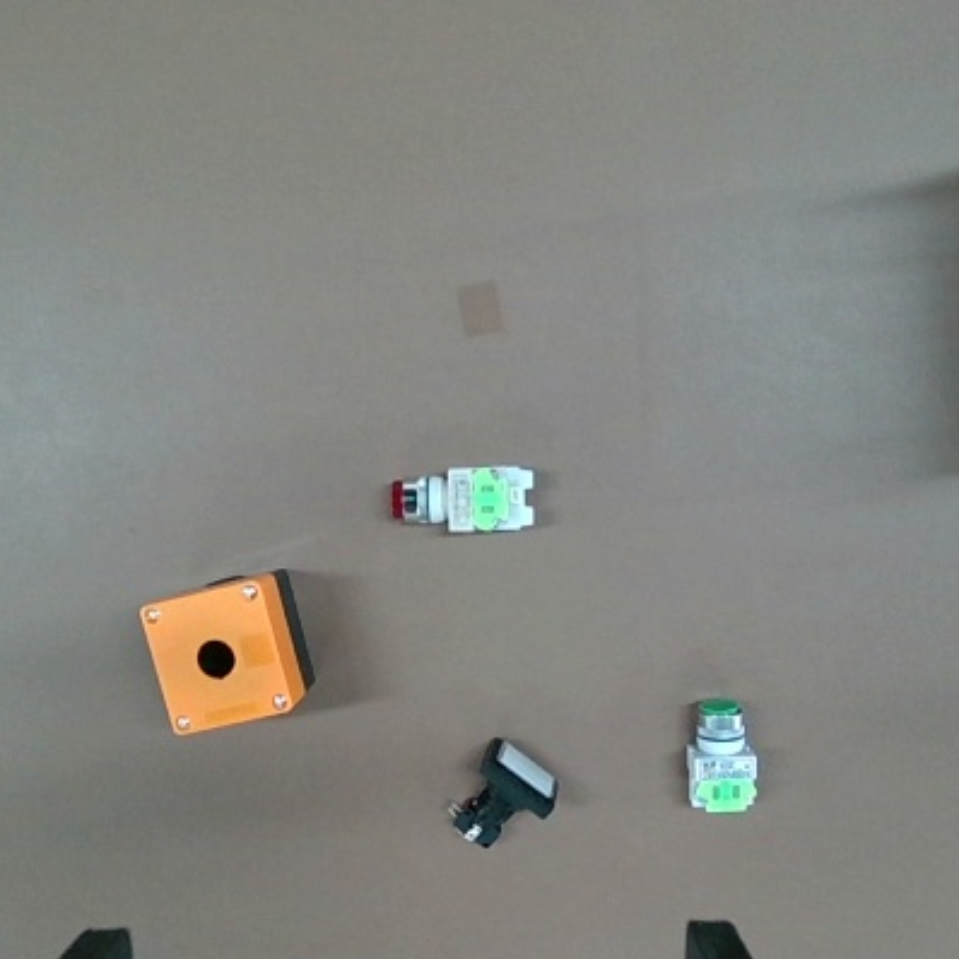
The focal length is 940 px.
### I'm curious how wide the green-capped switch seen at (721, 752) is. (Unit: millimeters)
39 millimeters

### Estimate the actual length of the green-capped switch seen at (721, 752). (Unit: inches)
2.7 inches

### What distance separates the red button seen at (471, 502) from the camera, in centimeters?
53.8 centimeters

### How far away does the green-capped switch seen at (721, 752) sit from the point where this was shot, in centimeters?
55.4 centimeters

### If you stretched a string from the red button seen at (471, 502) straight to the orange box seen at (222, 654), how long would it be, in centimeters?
16.6 centimeters

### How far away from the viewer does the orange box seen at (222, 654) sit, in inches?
20.9 inches

